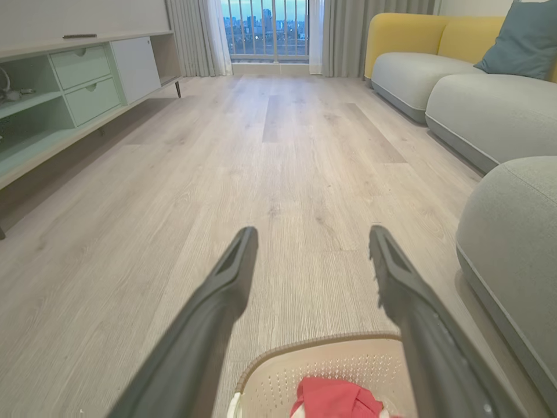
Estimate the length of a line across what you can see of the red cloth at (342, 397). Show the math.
Actual span ≈ 12.2 cm
Opposite edges: (297, 397), (373, 397)
Apparent span = 373 - 297 = 76 px
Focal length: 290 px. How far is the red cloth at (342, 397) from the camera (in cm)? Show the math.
Distance = focal length · actual span / apparent span = 290 · 12.2 / 76 = 46.6 cm
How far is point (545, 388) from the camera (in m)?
0.438
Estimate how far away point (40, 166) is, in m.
1.249
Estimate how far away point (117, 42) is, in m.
1.371
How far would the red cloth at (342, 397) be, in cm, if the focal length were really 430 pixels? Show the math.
Distance = focal length · actual span / apparent span = 430 · 12.2 / 76 = 69.0 cm
